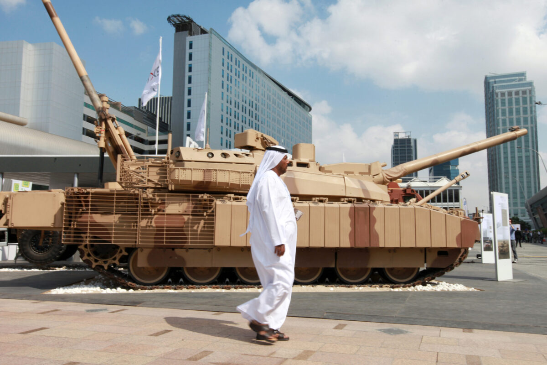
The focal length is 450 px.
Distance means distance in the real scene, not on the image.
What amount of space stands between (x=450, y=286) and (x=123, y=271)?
10.7 meters

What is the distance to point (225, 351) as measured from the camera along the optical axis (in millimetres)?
4812

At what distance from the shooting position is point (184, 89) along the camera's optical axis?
70.6 metres

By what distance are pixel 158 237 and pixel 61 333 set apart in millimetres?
5979

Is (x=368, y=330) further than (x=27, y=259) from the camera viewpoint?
No

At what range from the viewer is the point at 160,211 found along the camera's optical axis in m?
11.7

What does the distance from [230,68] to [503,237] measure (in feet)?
220

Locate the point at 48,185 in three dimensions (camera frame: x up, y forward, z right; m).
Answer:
(-0.29, 37.34, -18.86)

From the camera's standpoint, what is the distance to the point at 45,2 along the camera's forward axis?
52.6 ft

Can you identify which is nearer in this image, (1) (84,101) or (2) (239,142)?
(2) (239,142)

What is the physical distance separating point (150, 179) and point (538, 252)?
30503 mm

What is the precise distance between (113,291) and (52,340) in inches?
237

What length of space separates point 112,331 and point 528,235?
6815cm

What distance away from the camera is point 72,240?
11.3 meters

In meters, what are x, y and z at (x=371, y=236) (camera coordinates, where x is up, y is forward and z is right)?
(-1.42, 11.77, 2.60)

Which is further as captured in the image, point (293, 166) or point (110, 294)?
point (293, 166)

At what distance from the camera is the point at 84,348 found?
4.84m

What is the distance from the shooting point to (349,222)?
11.8 meters

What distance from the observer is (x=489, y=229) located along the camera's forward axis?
21766mm

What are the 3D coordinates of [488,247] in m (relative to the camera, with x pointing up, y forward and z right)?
(-3.10, 21.25, 10.28)

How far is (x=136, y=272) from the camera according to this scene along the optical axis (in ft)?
39.7

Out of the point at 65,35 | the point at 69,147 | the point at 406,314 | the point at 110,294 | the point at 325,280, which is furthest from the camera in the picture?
the point at 69,147

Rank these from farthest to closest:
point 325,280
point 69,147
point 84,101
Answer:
point 84,101, point 69,147, point 325,280
